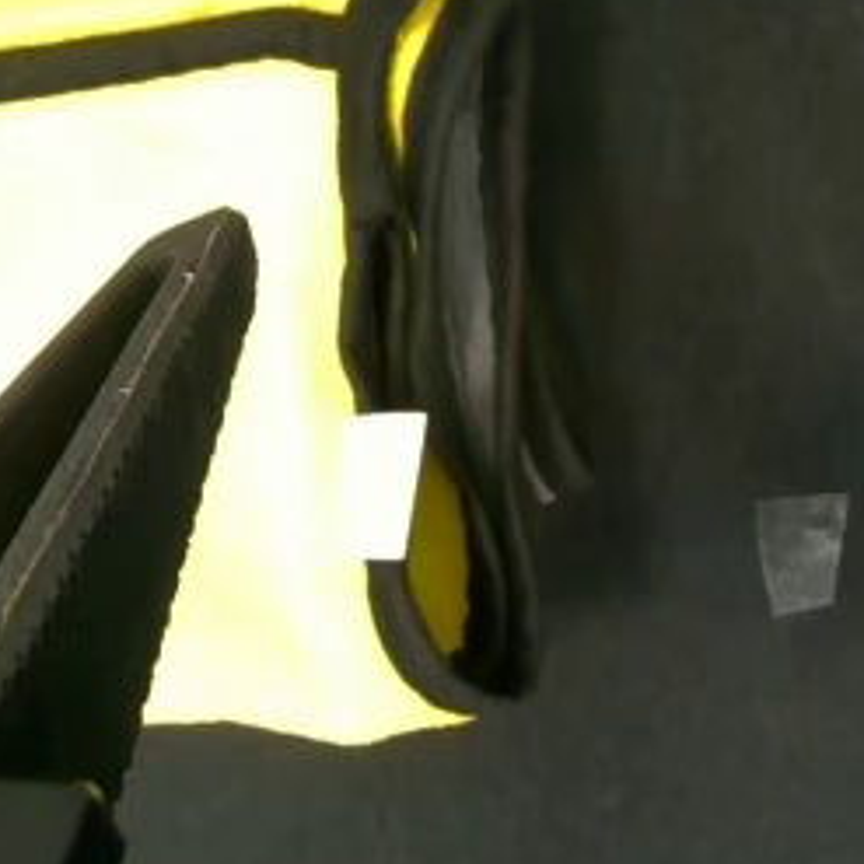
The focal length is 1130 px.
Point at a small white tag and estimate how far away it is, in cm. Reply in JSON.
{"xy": [379, 449], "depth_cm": 18.2}
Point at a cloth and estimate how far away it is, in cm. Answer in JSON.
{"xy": [85, 85], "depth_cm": 20.5}
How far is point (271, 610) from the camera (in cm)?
20.0
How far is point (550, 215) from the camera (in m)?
0.245
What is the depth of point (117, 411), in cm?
9.2
